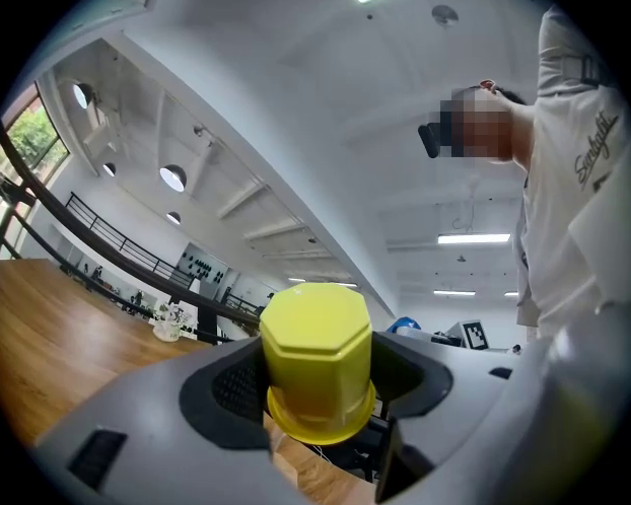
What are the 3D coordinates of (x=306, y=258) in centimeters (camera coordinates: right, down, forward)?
(-32.9, 21.4, 579.5)

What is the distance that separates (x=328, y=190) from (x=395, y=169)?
141.7 centimetres

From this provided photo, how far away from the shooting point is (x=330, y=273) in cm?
618.1

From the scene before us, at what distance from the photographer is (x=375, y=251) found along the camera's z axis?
123.00 inches

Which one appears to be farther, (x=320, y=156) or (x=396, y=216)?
(x=396, y=216)

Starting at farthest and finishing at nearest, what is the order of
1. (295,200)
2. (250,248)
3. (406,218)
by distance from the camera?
(250,248) > (406,218) > (295,200)

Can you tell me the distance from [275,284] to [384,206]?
20.812 feet

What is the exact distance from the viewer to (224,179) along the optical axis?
381.3 cm

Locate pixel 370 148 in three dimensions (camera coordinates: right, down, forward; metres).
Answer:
(0.906, -1.716, 2.162)

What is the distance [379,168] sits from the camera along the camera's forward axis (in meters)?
2.402

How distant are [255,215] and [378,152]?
165.71 inches

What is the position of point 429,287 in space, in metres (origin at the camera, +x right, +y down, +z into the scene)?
(4.039, 1.222, 4.598)

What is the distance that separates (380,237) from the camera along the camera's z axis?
3386 millimetres

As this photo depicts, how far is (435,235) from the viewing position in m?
2.974

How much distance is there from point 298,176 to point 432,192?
2.444 m

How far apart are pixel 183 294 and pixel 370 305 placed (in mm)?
5895

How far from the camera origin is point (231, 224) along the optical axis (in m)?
5.946

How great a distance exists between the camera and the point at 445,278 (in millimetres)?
3916

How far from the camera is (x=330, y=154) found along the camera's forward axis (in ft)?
6.547

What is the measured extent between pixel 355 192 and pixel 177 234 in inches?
249.13

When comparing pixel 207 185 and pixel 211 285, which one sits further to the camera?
pixel 211 285

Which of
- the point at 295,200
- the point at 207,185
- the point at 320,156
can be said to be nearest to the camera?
the point at 295,200

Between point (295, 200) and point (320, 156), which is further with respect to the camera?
point (320, 156)
